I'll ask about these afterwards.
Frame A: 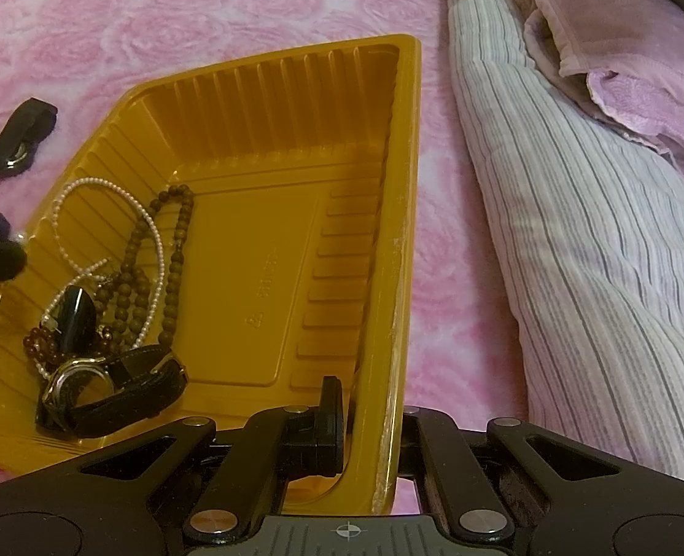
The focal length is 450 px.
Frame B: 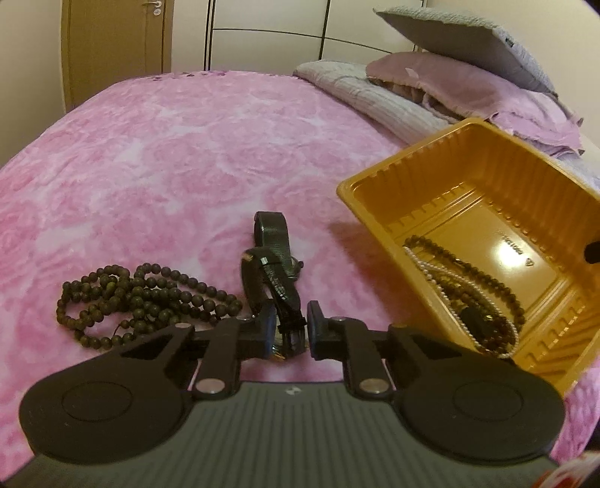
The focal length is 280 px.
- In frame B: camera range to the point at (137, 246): 21.8 centimeters.
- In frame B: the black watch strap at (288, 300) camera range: 14.6 centimeters.
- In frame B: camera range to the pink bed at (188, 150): 39.8 centimeters.
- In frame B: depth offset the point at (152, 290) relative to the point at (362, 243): -10.7 centimeters.
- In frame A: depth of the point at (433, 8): 63.7 centimeters.
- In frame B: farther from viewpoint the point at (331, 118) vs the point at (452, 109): The point at (331, 118).
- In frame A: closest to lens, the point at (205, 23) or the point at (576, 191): The point at (576, 191).
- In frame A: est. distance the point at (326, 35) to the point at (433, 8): 25.8 centimeters.
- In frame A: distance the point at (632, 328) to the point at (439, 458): 19.9 centimeters.
